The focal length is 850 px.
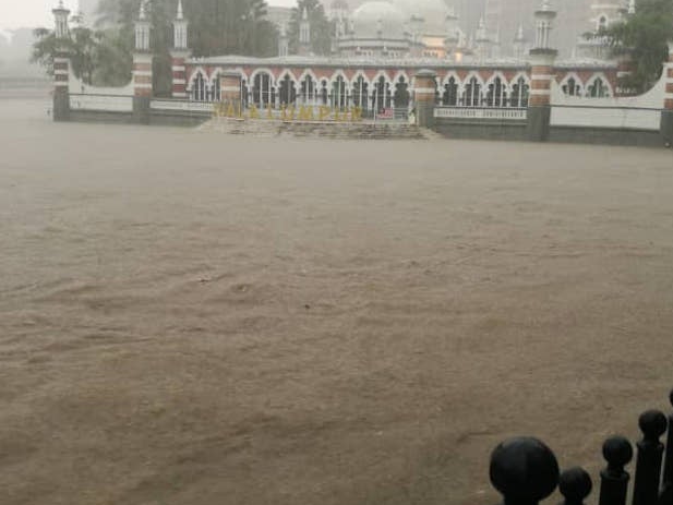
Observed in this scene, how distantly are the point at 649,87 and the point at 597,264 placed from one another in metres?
27.8

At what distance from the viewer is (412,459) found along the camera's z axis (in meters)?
3.81

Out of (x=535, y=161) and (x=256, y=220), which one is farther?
(x=535, y=161)

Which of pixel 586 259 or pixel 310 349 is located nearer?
pixel 310 349

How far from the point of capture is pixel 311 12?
211ft

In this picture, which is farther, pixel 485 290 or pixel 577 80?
pixel 577 80

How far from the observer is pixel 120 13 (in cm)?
5933

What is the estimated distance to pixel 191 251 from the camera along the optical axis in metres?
8.52

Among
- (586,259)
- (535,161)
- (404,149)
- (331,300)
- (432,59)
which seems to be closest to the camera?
(331,300)

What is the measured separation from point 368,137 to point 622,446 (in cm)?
3174

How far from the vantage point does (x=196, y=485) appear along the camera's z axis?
3.53 metres

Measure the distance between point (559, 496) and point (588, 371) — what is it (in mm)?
1781

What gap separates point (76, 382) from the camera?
472cm

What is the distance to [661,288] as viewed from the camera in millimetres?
7284

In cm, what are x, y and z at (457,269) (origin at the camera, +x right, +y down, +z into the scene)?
(112, 16, 787)

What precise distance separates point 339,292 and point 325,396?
235cm

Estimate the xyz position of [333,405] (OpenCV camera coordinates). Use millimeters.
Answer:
(-16, 795, 4457)

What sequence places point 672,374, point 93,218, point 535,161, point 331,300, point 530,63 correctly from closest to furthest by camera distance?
point 672,374
point 331,300
point 93,218
point 535,161
point 530,63

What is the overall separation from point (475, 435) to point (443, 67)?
118 feet

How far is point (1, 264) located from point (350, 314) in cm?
347

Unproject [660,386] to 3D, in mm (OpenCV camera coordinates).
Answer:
(1844, 763, 4811)

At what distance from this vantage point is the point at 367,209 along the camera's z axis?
38.8 ft

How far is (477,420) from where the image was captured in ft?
14.0
